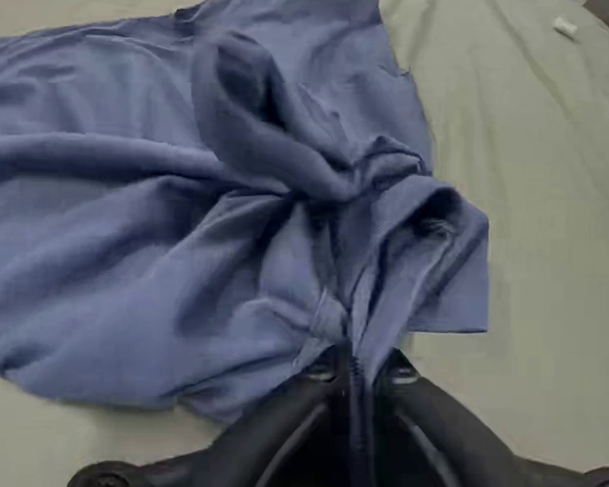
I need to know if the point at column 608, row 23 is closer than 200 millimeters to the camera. no
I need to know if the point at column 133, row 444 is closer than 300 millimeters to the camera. yes
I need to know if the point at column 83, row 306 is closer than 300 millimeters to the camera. yes
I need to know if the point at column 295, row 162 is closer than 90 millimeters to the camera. no
